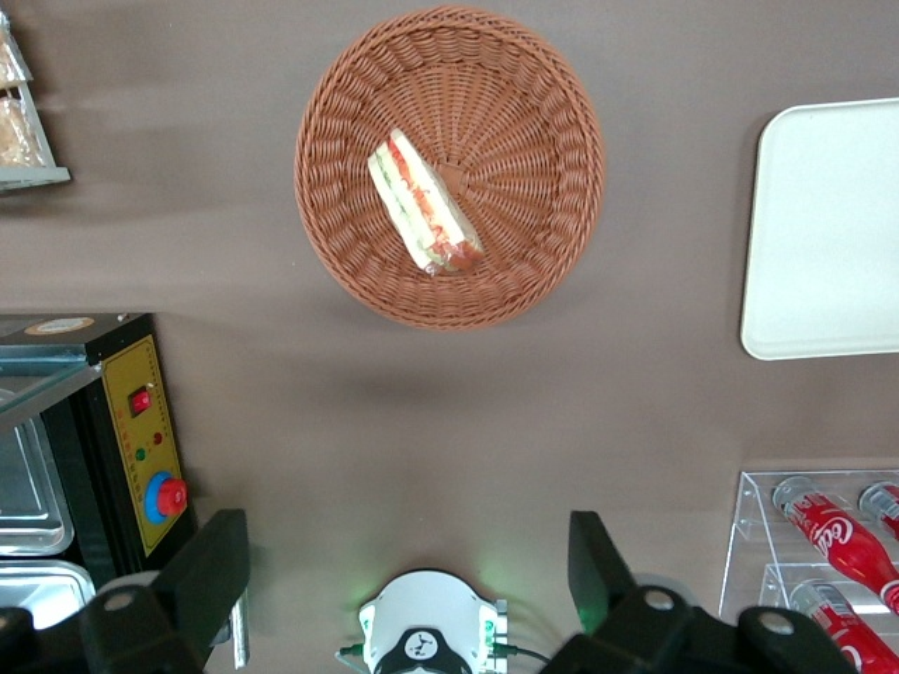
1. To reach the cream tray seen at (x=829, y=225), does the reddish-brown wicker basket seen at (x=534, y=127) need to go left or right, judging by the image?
Right
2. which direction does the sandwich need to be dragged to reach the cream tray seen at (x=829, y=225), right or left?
Right
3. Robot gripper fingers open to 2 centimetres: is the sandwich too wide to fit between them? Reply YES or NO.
YES
